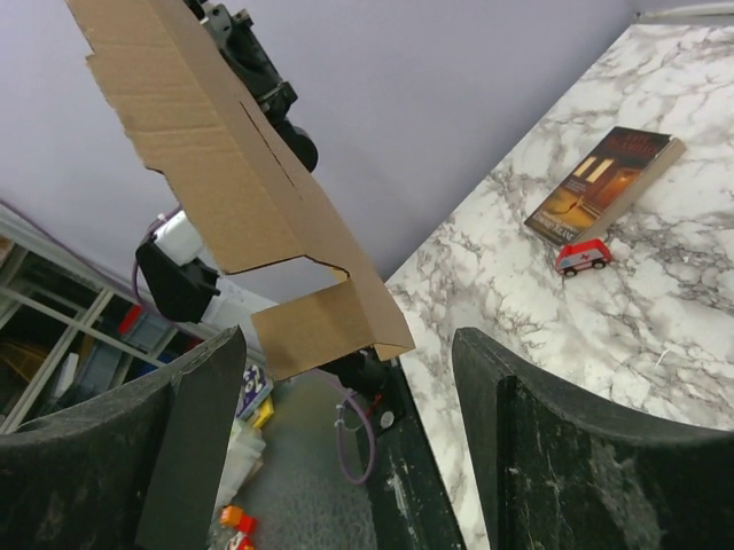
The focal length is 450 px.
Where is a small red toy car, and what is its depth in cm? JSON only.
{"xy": [587, 254], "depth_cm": 57.3}
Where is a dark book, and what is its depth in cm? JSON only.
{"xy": [631, 157], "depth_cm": 61.3}
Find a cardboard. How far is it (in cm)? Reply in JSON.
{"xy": [197, 128], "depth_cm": 13.6}
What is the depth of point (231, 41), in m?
0.44
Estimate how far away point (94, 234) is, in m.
0.86
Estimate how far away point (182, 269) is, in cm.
61.9
